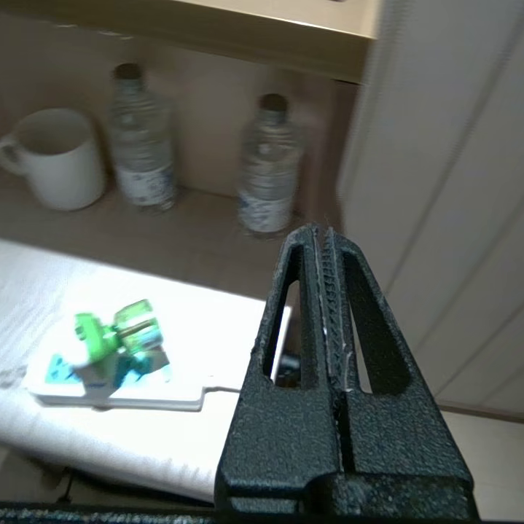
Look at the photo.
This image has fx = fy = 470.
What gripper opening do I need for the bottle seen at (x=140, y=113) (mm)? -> About 72 mm.
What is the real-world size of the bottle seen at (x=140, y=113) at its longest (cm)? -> About 18.8 cm.
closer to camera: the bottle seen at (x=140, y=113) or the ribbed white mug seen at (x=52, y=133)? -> The bottle.
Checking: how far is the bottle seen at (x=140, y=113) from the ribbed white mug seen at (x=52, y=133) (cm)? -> About 17.1 cm.
